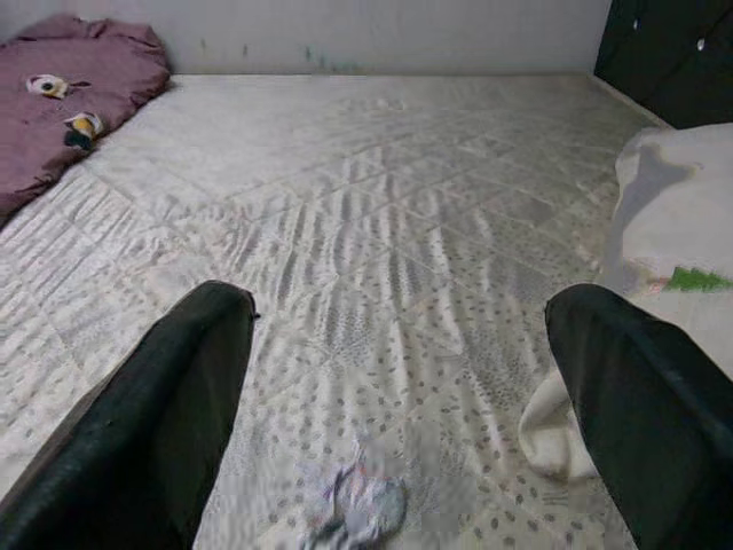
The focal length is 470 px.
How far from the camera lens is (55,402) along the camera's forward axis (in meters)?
0.442

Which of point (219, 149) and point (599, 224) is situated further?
point (219, 149)

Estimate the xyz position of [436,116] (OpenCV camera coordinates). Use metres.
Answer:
(0.164, -0.367, 1.085)

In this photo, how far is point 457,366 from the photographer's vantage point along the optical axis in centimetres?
47.6

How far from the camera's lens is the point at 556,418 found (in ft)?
1.284

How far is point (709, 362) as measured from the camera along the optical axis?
0.222 ft

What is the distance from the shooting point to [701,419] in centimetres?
6.1

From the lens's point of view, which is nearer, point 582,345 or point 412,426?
point 582,345

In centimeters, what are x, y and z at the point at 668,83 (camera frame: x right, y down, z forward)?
(67.3, -42.6, 103.6)

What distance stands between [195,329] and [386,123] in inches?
40.86

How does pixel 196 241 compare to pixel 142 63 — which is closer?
pixel 196 241

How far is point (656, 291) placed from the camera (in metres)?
0.382

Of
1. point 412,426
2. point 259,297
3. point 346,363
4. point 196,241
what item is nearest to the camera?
point 412,426

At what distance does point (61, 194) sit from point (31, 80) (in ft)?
1.868

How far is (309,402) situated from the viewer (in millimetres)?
439

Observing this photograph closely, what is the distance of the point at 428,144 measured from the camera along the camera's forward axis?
3.104 ft

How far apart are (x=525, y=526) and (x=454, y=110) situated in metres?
0.973

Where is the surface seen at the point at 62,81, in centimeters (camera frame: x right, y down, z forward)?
(-75.3, -47.6, 114.9)

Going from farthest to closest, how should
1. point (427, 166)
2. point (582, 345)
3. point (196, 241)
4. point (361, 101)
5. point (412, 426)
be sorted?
point (361, 101), point (427, 166), point (196, 241), point (412, 426), point (582, 345)

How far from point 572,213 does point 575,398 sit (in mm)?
705

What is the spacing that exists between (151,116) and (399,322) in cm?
89.1

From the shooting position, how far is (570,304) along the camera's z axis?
0.096 metres

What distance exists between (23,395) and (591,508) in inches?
20.29
